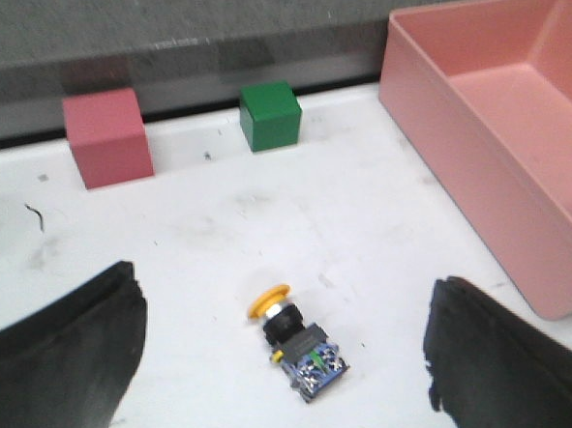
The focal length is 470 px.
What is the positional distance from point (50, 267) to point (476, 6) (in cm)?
46.8

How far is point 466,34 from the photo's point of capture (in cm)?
50.6

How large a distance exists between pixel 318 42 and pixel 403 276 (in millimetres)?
242

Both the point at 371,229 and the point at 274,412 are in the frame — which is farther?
the point at 371,229

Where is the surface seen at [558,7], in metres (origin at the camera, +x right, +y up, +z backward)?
(0.307, 0.233, -0.523)

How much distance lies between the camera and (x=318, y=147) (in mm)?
480

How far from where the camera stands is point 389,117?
51.2 cm

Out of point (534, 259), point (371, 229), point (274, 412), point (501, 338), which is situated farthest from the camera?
point (371, 229)

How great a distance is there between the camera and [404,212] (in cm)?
43.8

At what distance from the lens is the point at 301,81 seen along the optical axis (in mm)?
505

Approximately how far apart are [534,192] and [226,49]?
0.941 ft

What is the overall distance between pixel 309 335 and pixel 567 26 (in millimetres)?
469

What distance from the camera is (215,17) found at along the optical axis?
44.4 centimetres

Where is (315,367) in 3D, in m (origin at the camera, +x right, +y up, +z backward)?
(0.020, -0.104, -0.327)

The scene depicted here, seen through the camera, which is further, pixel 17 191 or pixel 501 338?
pixel 17 191

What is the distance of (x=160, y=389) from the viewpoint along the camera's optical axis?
1.099ft

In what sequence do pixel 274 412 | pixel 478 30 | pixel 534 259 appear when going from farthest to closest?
pixel 478 30, pixel 534 259, pixel 274 412

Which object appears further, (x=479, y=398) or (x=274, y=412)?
(x=274, y=412)

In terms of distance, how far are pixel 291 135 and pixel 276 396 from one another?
0.789 ft

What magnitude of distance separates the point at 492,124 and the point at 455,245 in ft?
0.572

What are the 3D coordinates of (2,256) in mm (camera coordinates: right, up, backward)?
(-224, -33, -385)

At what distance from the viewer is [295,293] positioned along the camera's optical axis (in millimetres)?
385

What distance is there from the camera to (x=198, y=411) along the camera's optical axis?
0.329 meters
